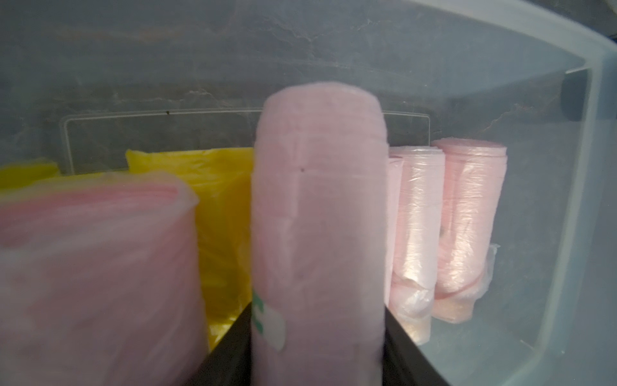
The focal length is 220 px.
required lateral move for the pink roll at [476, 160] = Right.
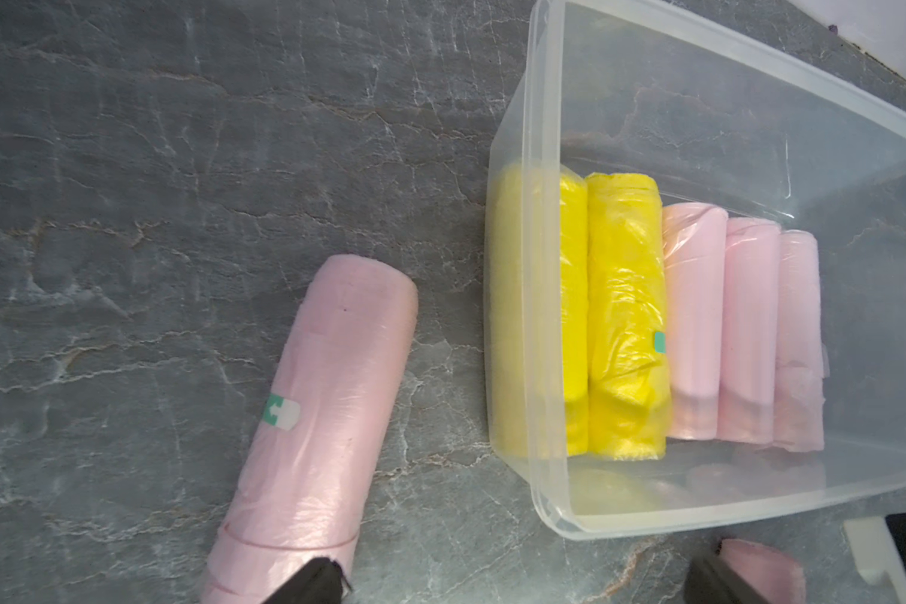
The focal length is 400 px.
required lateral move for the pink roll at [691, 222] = Right.
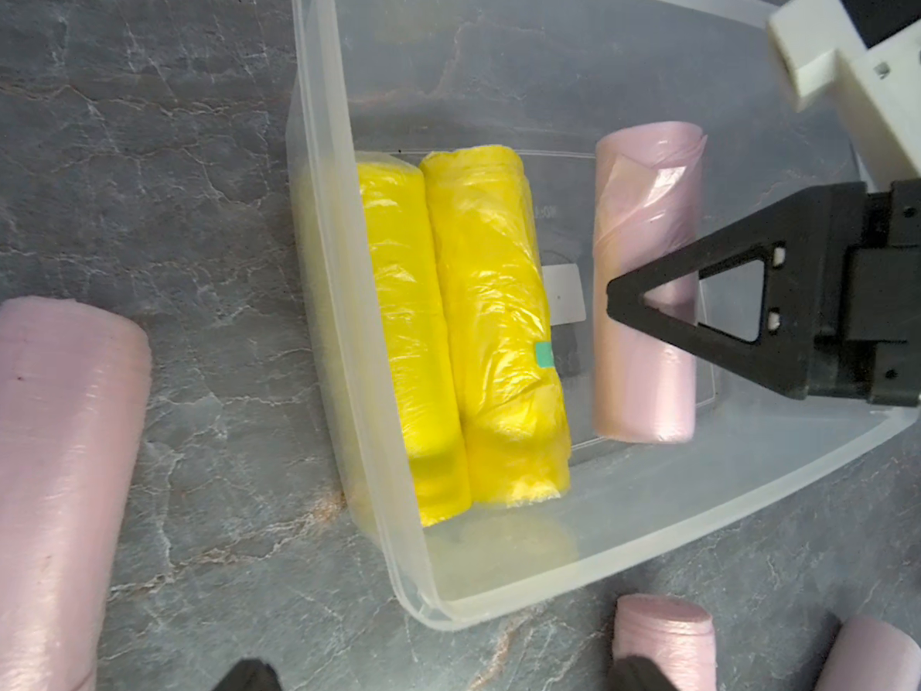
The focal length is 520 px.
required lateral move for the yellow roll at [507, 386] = Right.
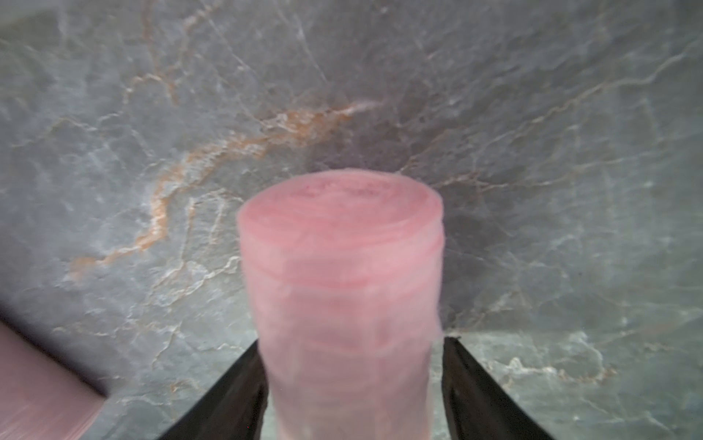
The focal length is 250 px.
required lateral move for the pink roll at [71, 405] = Left.
